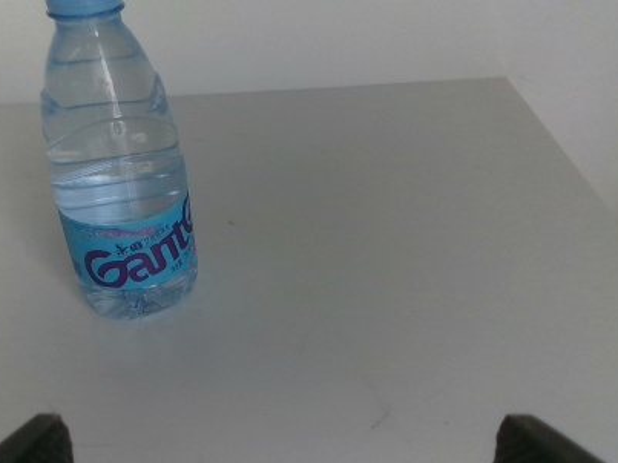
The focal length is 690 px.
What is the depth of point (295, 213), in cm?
44.8
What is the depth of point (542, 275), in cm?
37.7
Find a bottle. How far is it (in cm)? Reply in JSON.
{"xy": [109, 128], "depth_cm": 31.3}
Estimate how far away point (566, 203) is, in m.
0.440
